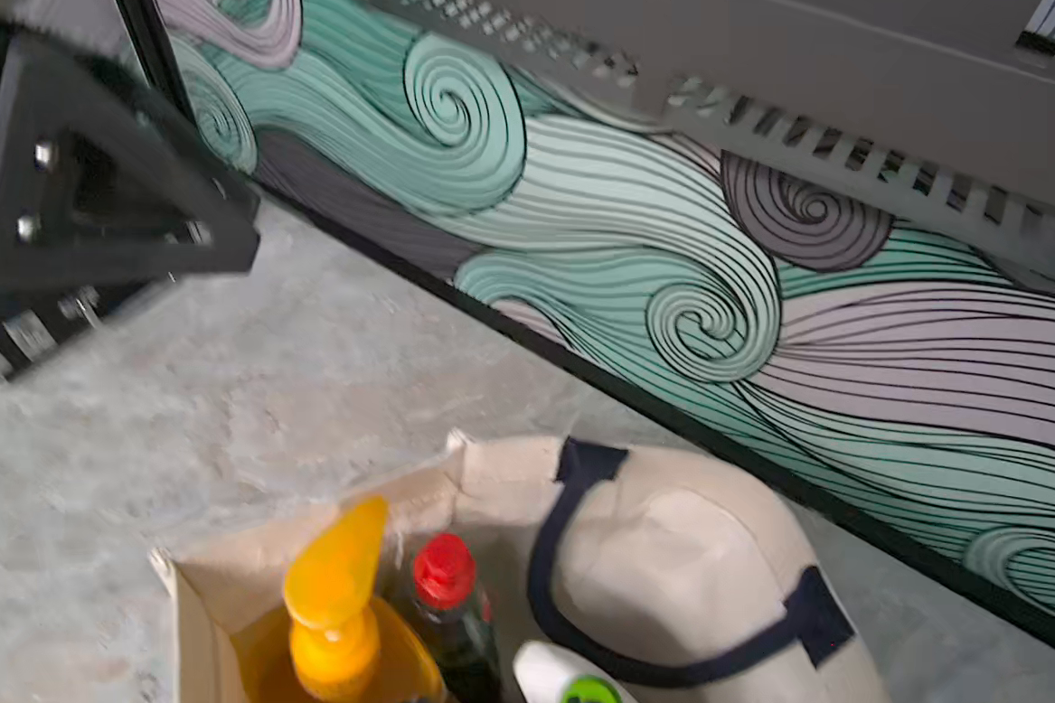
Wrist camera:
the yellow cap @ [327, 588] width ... 3.1 cm
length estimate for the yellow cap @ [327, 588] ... 7.2 cm
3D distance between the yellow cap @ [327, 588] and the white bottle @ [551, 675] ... 12.2 cm
